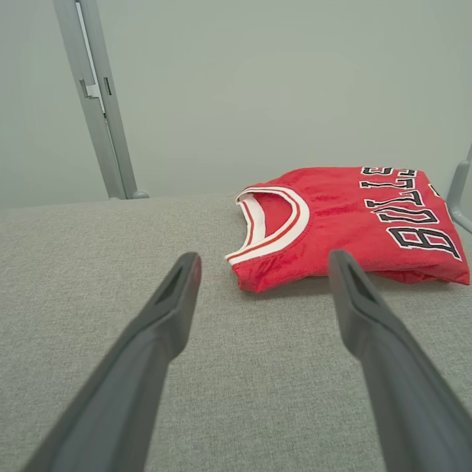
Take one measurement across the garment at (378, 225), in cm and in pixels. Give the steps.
Physical span ~ 19.9 cm
Edges: (247, 231), (452, 223)
Apparent span = sqrt((452 - 247)**2 + (231 - 223)**2) = 205 px
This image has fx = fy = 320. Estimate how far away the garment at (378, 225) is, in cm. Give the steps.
Distance from the camera = focal length * physical span / apparent span = 320 * 19.9 / 205 = 31.1 cm
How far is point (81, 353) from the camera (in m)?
0.24
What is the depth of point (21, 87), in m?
0.63
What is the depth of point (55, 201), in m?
0.75
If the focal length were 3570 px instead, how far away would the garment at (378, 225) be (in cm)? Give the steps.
Distance from the camera = focal length * physical span / apparent span = 3570 * 19.9 / 205 = 346.6 cm
